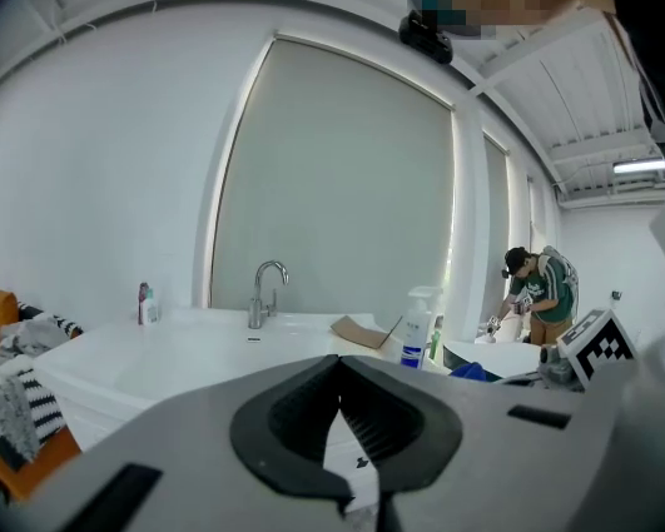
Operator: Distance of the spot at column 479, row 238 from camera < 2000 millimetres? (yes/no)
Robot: yes
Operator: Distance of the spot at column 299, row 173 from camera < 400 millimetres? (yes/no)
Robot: no
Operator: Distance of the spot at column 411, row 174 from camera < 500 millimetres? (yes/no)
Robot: no
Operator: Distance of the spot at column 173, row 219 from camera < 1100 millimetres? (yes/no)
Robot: yes
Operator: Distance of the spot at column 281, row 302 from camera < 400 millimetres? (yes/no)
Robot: no
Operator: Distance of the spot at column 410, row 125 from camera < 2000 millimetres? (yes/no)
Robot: yes
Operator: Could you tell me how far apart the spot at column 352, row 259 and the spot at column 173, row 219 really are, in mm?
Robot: 855
